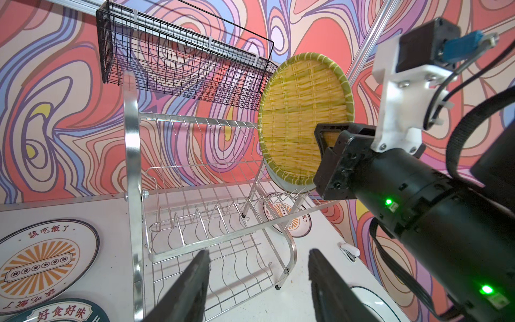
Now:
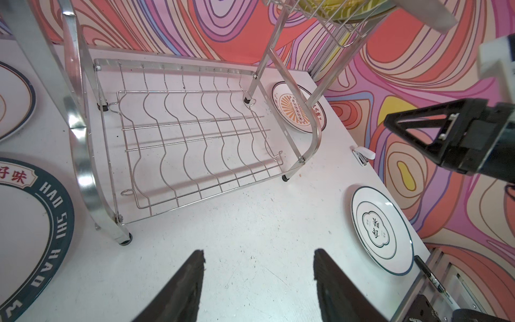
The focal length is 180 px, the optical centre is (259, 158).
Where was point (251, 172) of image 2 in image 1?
[245, 286]
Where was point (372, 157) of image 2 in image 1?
[357, 253]
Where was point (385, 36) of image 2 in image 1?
hidden
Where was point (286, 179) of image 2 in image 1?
[278, 287]
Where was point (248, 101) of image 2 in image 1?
[244, 216]
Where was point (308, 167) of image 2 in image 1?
[299, 271]
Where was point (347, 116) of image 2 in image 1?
[332, 212]
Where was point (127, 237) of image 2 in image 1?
out of view
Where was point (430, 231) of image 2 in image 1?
out of view
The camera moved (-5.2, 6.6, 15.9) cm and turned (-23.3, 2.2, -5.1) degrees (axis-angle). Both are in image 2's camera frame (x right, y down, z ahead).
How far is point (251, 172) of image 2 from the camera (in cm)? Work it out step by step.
Same point in image 1: (245, 286)
Lens distortion: small, but non-square pixels can throw off triangulation
Depth by eye ≈ 39.0 cm
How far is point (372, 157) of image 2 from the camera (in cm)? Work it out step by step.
Same point in image 1: (357, 253)
Lens distortion: small, but non-square pixels can throw off triangulation
Depth by eye ≈ 55.4 cm
